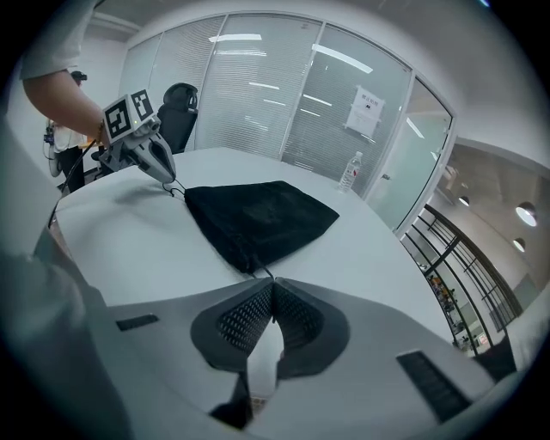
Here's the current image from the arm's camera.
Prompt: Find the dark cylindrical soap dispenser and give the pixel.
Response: no dark cylindrical soap dispenser in view

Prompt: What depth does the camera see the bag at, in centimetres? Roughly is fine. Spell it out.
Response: twenty-three centimetres

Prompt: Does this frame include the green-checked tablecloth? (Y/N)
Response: N

